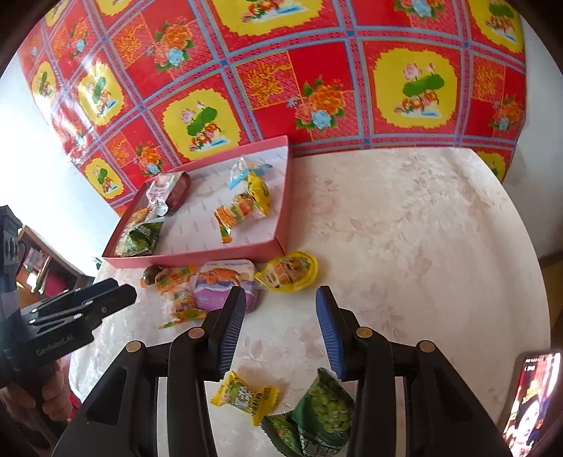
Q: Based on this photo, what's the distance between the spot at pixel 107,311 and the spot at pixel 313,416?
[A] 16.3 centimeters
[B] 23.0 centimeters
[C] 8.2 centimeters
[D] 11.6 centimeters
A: A
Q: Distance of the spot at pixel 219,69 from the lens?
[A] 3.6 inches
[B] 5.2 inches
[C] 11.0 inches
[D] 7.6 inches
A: D
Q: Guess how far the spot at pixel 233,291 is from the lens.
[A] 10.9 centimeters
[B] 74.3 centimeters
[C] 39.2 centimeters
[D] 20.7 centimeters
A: A
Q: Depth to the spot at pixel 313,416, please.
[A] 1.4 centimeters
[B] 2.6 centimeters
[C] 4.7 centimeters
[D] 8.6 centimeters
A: D
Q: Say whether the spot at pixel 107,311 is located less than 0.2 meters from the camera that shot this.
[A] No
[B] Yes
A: B
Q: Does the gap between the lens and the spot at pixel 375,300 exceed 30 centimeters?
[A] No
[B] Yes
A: A
